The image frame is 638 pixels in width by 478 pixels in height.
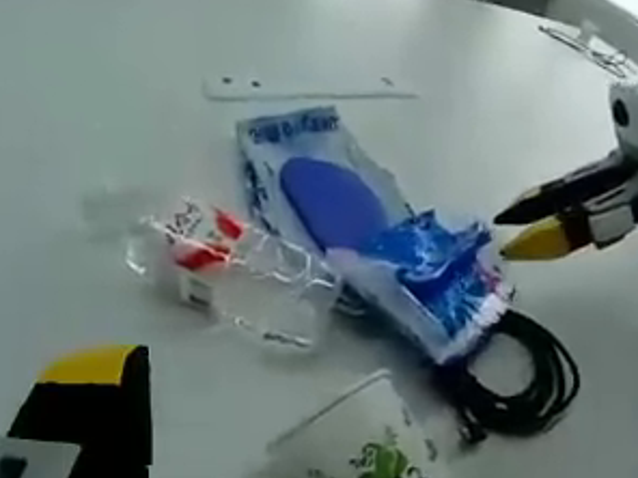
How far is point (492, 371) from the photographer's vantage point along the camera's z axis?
29.7 centimetres

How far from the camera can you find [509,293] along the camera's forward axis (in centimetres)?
33.5

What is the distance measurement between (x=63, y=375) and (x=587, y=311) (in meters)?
0.406

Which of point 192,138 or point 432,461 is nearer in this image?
point 432,461

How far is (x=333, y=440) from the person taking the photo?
186 millimetres

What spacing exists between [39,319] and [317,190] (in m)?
0.239

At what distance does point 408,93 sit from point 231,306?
43.4 centimetres

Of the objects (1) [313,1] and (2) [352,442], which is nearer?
(2) [352,442]

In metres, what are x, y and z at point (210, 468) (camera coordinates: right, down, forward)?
(-0.061, 0.122, 0.213)

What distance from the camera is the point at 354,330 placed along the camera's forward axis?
29.9 centimetres

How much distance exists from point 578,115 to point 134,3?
2.644 ft

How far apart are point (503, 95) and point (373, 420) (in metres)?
0.648

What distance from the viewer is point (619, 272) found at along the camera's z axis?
41.4 cm

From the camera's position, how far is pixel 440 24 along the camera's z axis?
89.4cm

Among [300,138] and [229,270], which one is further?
[300,138]

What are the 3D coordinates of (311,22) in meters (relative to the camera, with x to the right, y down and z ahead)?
(-0.021, -0.346, 0.676)

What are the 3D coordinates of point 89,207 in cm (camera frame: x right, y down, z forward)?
(-15.0, -1.3, 27.0)

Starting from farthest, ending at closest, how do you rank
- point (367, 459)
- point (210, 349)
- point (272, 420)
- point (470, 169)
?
point (470, 169) → point (210, 349) → point (272, 420) → point (367, 459)

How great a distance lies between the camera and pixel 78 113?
0.373 m

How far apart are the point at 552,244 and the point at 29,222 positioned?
351 millimetres

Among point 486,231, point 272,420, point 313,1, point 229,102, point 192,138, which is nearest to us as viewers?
point 272,420

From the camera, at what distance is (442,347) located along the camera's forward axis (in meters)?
0.250

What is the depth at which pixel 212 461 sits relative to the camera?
0.216 m
